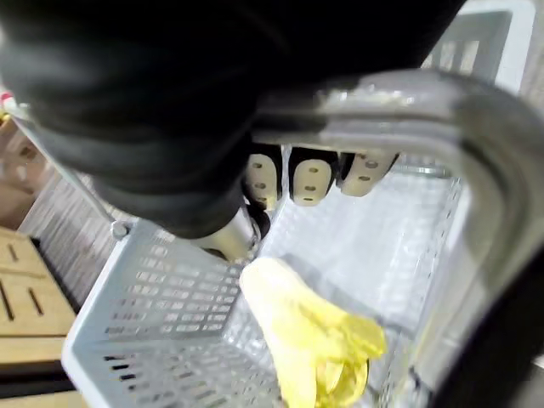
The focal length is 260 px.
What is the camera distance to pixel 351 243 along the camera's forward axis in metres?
0.329

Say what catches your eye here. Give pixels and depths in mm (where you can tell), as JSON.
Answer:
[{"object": "basket wall", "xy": [161, 297], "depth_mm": 293}, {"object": "cabbage", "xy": [314, 341]}]

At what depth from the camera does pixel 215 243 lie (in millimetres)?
95

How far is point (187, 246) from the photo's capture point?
29.8 cm

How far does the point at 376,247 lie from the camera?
0.316 m

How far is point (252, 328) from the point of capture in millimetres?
345

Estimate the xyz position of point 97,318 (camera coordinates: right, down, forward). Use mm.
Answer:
(-164, 102, 249)

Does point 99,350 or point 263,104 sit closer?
point 263,104

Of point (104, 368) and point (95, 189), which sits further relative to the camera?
point (104, 368)

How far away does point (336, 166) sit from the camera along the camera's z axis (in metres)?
0.092

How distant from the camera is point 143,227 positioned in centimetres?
25.7

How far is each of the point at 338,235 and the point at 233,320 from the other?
0.191 metres

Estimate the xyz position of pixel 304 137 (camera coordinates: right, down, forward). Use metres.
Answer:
(0.009, -0.018, 0.061)

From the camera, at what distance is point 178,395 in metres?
0.233

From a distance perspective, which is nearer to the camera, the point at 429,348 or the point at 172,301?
the point at 429,348

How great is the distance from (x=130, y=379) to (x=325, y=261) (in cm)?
24.4

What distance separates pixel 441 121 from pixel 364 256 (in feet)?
0.963

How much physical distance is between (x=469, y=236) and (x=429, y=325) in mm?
39
